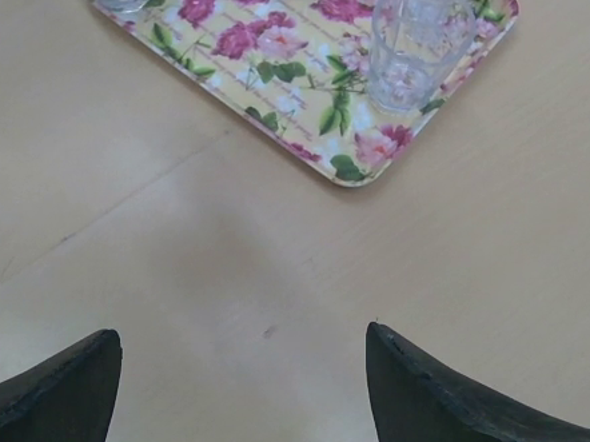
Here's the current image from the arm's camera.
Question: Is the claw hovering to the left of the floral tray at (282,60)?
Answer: yes

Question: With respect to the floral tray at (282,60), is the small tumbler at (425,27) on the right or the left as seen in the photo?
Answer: right

